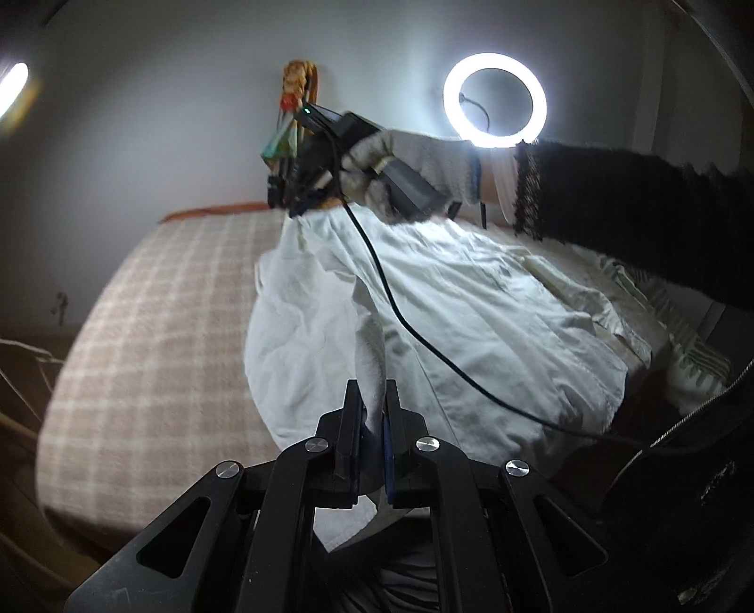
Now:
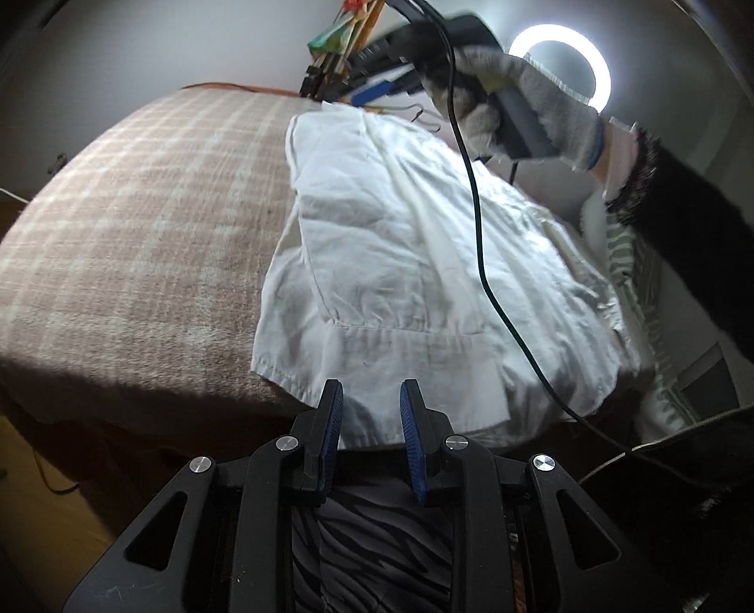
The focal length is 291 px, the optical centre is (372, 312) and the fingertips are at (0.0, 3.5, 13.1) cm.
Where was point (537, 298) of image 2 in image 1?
[529, 354]
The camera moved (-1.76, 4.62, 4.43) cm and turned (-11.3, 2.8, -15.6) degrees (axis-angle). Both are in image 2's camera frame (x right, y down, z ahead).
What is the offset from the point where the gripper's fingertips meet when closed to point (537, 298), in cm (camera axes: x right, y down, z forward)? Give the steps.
Same point in image 1: (529, 354)
Lens distortion: too large to triangulate
Estimated depth ~ 25.7 cm
Right of the camera ~ 16.5 cm
Down from the camera ~ -1.4 cm
Offset = (right, down, depth) - fingertips = (16.5, -1.4, 25.7) - (0.0, 3.5, 13.1) = (16.5, -4.9, 12.6) cm
If I closed now, would that point be between the fingertips? no
